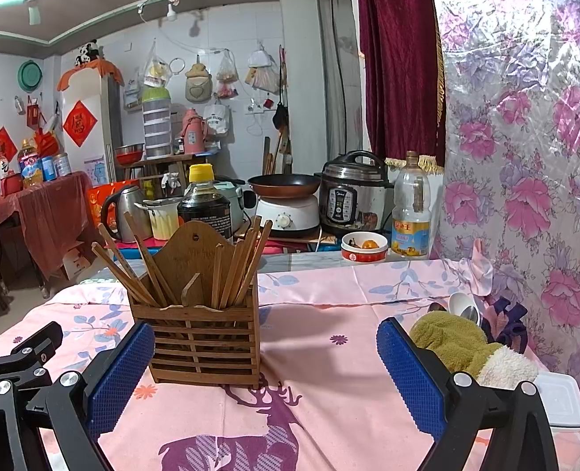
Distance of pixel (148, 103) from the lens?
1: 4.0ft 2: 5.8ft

2

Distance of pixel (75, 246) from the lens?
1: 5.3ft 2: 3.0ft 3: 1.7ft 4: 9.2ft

1

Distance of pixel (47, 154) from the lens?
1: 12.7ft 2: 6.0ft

2

